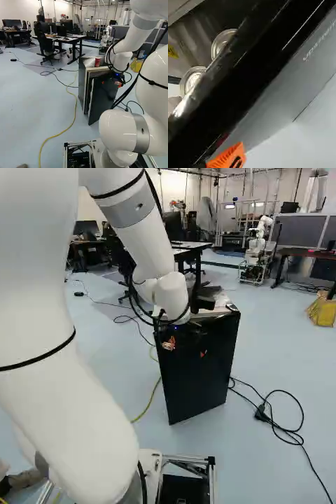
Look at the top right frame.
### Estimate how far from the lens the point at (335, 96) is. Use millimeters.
Maybe 802 mm.

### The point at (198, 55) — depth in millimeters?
Close to 429 mm.

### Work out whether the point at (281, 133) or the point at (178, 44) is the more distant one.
The point at (281, 133), I'd say.

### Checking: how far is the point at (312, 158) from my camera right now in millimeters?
I'd estimate 802 mm.

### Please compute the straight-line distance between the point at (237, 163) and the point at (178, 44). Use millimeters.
They're about 294 mm apart.

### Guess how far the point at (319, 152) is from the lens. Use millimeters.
Somewhere near 791 mm.

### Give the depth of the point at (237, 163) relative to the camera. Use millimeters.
Its depth is about 165 mm.

